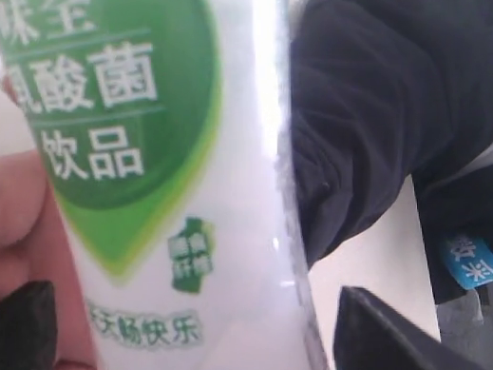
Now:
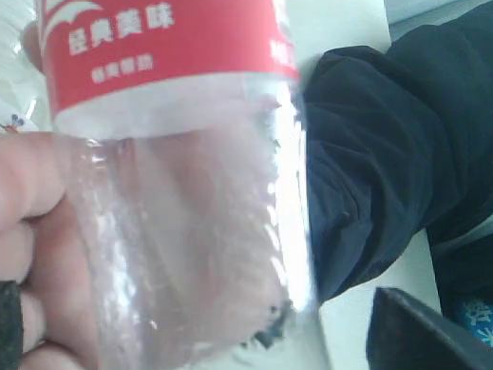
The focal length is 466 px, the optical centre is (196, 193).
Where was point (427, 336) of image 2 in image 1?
on the gripper
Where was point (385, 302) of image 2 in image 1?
on the gripper
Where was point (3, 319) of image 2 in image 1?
on the gripper
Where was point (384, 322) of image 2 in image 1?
on the gripper
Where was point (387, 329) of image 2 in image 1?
on the gripper
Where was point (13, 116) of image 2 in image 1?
out of view
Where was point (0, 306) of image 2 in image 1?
on the gripper
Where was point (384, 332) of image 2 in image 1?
on the gripper
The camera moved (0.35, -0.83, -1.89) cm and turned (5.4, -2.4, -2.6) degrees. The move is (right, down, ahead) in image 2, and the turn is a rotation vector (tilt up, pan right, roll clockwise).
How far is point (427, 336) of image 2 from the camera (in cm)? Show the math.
Match in image 1: it moves with the camera, so can't triangulate
Estimated depth ≈ 9.4 cm
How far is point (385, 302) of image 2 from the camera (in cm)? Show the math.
Match in image 1: it moves with the camera, so can't triangulate
Estimated depth ≈ 11.2 cm
